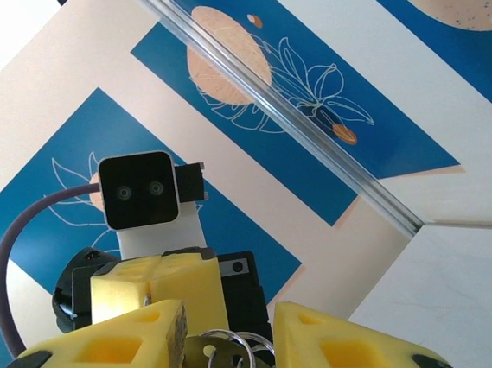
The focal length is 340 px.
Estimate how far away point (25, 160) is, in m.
0.759
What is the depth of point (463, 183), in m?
0.543
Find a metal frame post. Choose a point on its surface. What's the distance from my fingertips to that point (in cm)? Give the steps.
Where the fingertips would meet: pixel (229, 316), depth ≈ 9.4 cm
Metal frame post: pixel (296, 130), depth ≈ 77.9 cm
Forward = object depth − fingertip depth = 77.9 − 9.4 = 68.5 cm
Right of the fingertips ≈ 16.2 cm
Down from the fingertips ≈ -18.1 cm
Straight-line distance = √(forward² + right² + down²) = √(68.5² + 16.2² + (-18.1)²) = 72.7 cm
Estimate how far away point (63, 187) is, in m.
0.760
